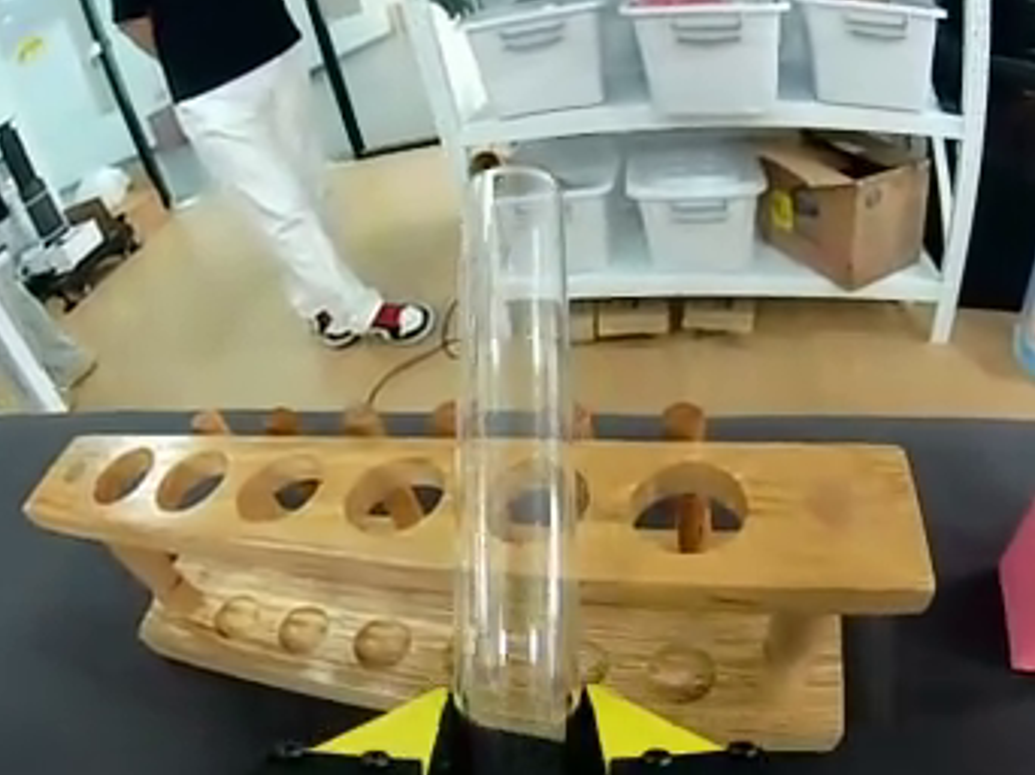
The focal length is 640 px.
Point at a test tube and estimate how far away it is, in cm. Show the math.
Position in the image: (519, 664)
Edge pixels: (455, 664), (576, 664)
Size in pixels = 576 − 455 = 121 px
Actual size ≈ 1.9 cm
Depth = focal length × actual size ÷ size in pixels = 640 × 1.9 ÷ 121 = 10.0 cm
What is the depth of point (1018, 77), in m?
0.925
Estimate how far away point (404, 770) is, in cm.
8.0
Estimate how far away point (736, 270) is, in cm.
138.1
